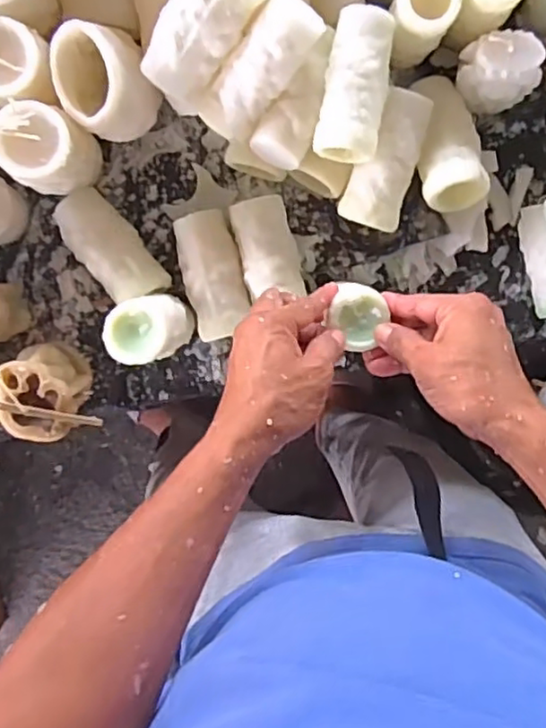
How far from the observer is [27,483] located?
1.320m

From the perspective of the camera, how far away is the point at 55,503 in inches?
52.32

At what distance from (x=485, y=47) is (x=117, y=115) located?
29.4cm

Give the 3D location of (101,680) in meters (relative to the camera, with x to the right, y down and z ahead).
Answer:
(-0.087, 0.161, 0.353)

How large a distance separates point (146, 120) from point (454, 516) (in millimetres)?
423

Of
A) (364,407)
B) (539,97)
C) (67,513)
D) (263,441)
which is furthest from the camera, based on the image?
(67,513)

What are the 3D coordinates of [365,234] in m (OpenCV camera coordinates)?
(0.085, -0.120, 0.577)

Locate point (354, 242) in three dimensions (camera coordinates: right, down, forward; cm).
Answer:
(7.5, -11.3, 58.0)

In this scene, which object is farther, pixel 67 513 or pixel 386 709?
pixel 67 513

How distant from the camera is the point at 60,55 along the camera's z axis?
476 millimetres

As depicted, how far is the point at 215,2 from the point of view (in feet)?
1.470

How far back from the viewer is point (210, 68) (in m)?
0.487

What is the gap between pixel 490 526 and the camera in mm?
539

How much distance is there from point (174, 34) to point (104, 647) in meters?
0.408

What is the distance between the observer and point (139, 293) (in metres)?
0.546

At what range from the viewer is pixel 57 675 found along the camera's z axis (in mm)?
345

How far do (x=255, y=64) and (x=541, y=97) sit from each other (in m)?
0.276

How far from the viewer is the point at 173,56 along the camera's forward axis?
470 millimetres

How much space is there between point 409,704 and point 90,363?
437 millimetres

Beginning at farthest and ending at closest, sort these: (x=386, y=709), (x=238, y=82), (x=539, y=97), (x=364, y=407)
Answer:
(x=364, y=407)
(x=539, y=97)
(x=238, y=82)
(x=386, y=709)

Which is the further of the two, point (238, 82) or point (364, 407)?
point (364, 407)

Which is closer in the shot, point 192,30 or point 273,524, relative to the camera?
point 192,30

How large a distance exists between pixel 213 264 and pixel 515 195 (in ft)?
0.922
